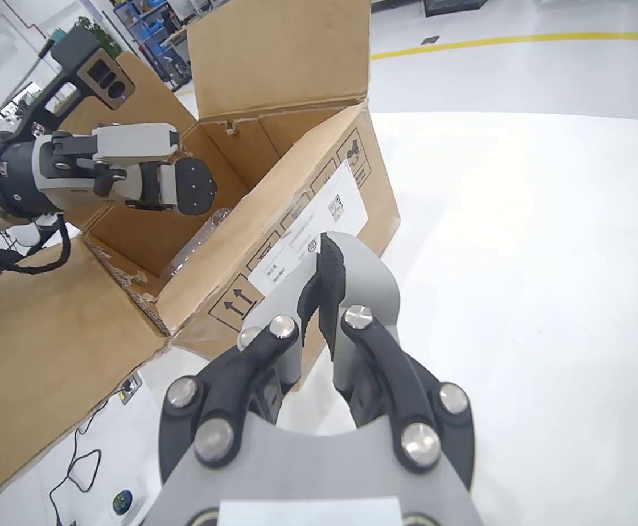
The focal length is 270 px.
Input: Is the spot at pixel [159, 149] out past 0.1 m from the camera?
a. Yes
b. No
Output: a. Yes
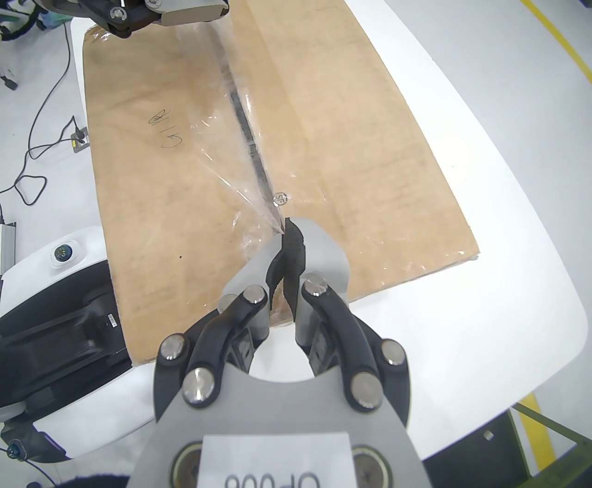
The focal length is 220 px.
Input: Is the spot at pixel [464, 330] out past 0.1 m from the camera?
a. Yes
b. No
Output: a. Yes
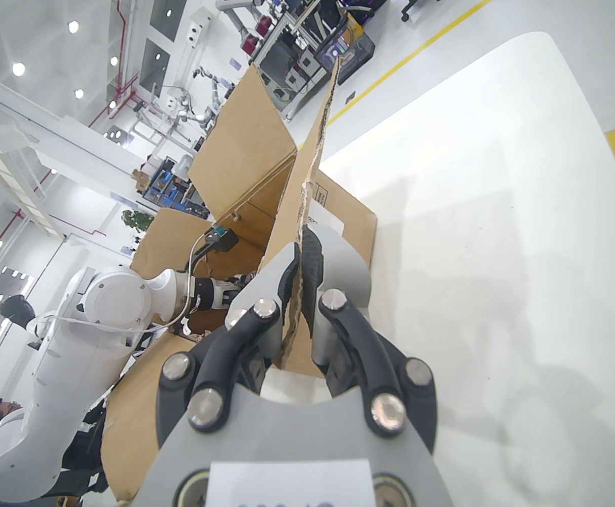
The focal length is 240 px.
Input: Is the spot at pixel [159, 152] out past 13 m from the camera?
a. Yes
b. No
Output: b. No
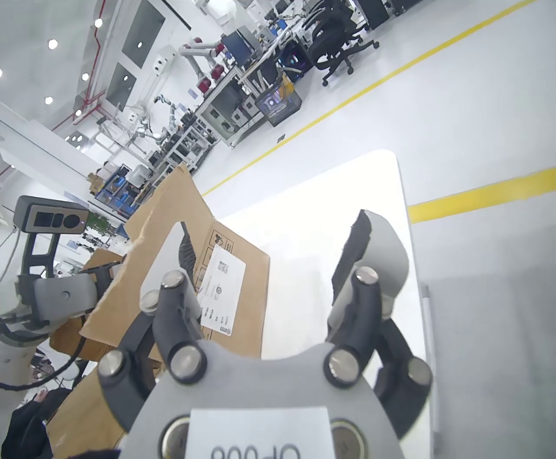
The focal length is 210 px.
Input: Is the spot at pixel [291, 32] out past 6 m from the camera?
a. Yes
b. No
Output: b. No
